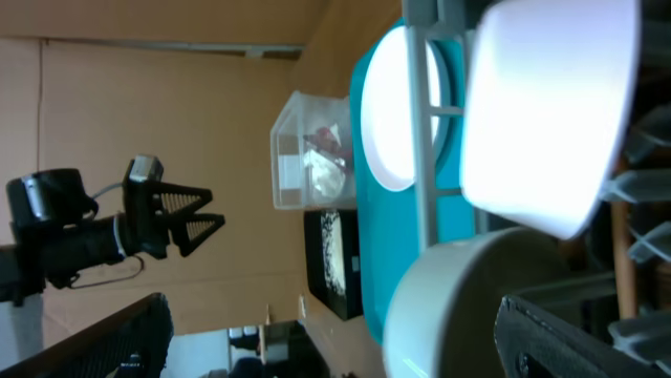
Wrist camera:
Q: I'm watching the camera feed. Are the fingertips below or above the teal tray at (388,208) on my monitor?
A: The fingertips appear below the teal tray at (388,208) in the photo.
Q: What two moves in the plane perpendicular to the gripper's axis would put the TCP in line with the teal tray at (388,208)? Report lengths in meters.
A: It's 0.073 metres to the right and 0.145 metres down in the gripper's frame.
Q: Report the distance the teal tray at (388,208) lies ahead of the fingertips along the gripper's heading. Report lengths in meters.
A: 0.335 metres ahead.
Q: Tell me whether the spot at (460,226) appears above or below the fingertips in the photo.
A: In the photo, the spot at (460,226) is above the fingertips.
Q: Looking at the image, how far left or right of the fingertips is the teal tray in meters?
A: 0.073 metres to the right.
